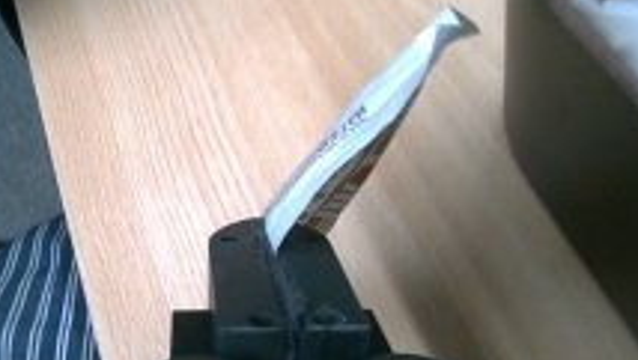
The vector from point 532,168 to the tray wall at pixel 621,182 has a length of four centimetres.
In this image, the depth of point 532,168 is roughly fifteen centimetres.
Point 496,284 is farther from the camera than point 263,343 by seven centimetres.
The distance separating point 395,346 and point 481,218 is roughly three centimetres.
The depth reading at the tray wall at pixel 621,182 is eleven centimetres.
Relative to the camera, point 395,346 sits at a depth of fourteen centimetres.
